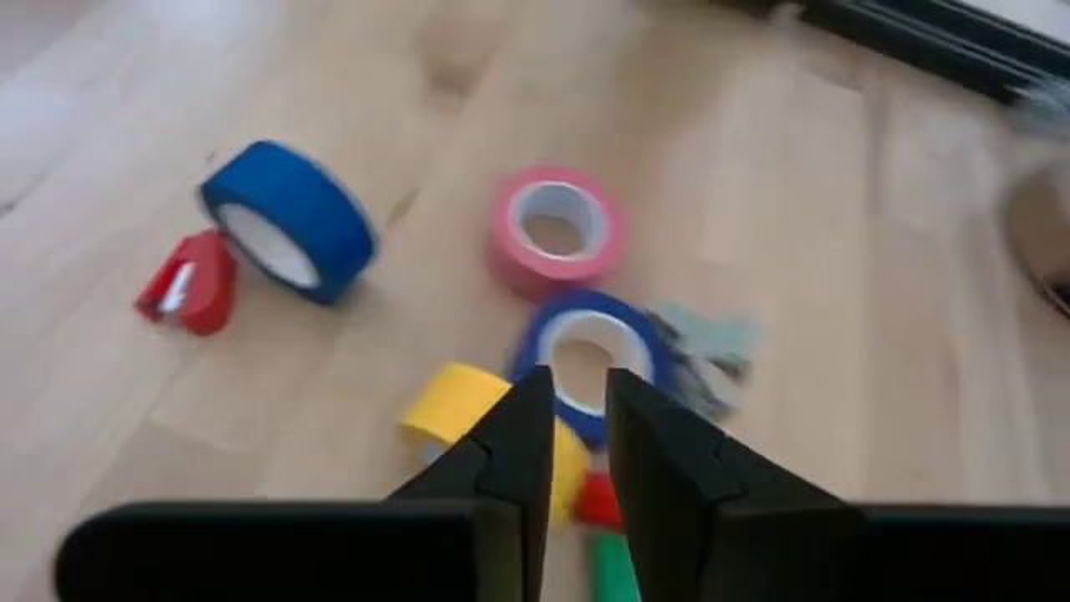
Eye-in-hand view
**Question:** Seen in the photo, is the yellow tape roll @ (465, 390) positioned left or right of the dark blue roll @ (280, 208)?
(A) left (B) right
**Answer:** (B)

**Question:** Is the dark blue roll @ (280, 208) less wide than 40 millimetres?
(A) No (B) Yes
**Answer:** (A)

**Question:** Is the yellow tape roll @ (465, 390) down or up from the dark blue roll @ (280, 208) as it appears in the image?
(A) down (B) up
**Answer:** (A)

